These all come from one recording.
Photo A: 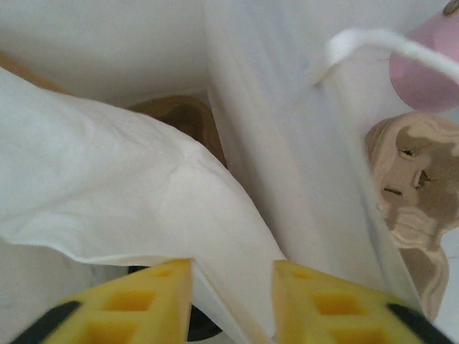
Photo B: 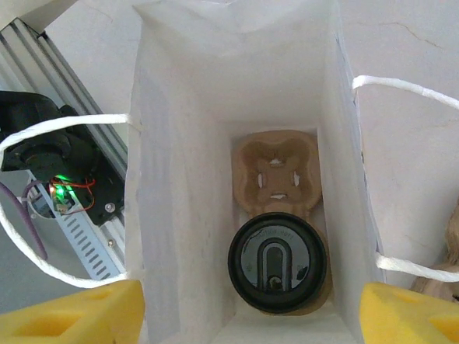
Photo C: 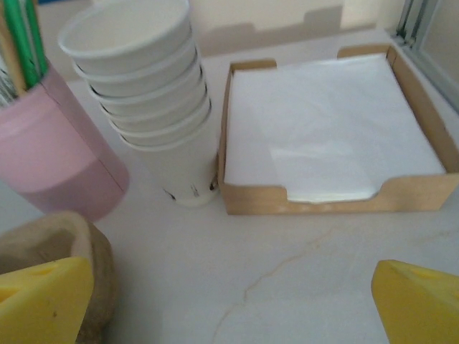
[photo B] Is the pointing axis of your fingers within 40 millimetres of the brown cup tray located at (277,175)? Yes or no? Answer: No.
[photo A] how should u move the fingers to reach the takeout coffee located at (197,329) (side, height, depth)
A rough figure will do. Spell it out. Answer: Left twenty-two millimetres, down one hundred two millimetres and forward forty-nine millimetres.
